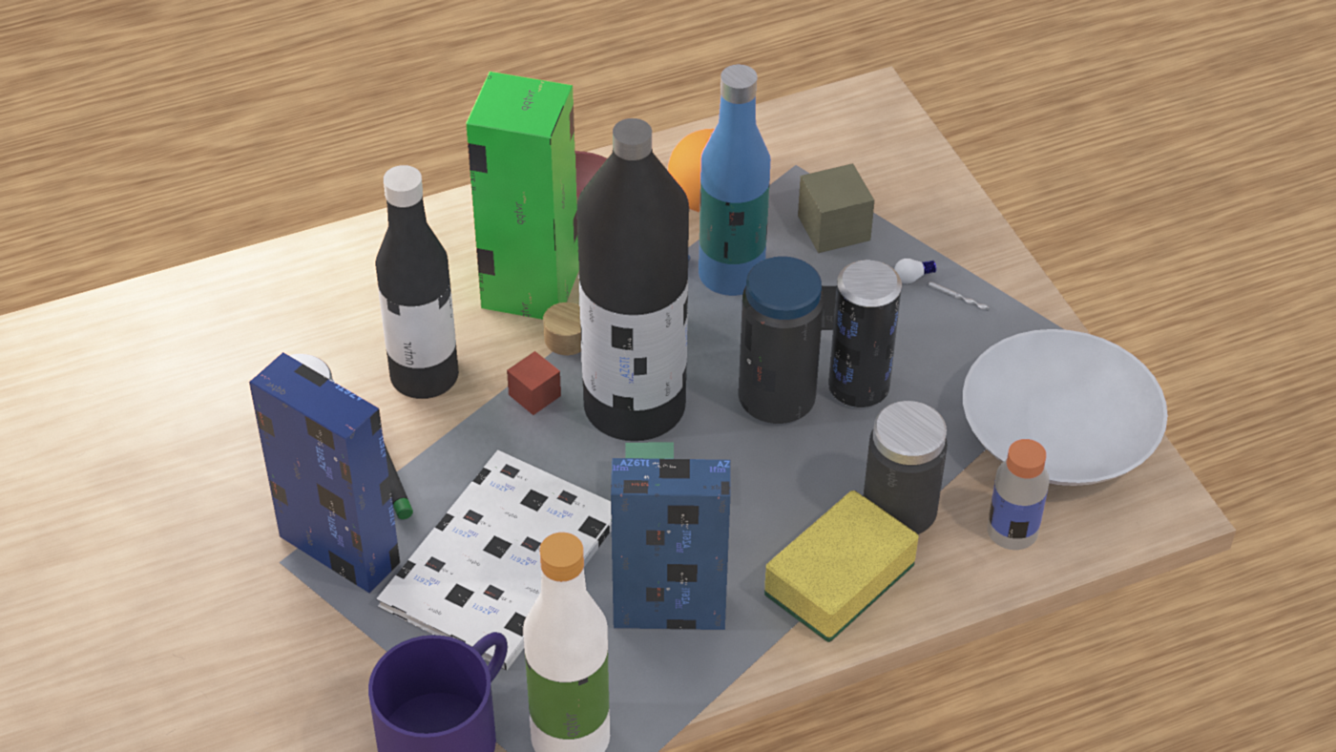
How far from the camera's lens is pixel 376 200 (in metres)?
3.024

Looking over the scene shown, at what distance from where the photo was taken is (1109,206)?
3024 millimetres

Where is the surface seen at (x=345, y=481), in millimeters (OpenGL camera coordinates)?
(-243, -79, -1712)

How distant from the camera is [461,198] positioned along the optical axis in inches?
83.33

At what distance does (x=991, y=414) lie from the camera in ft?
6.318

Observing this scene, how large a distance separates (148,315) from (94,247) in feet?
3.270

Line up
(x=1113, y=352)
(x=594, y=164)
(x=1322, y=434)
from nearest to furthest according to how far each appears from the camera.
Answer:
(x=1113, y=352)
(x=594, y=164)
(x=1322, y=434)

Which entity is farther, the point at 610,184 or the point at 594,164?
the point at 594,164

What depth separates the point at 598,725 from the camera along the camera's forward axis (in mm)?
1680

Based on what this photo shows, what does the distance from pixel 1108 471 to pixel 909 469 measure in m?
0.200

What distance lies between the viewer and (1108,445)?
75.34 inches

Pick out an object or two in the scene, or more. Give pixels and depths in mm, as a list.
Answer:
- bowl (1066, 404): 1944 mm
- mug (436, 695): 1743 mm

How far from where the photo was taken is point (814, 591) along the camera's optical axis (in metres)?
1.767

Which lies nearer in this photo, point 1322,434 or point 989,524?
point 989,524

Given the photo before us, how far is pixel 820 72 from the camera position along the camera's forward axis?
3.202 m

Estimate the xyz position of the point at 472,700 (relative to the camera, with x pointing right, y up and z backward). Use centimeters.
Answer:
(-14.9, -24.8, -173.7)

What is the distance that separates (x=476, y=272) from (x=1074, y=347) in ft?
1.757

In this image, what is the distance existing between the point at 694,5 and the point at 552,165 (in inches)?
58.35
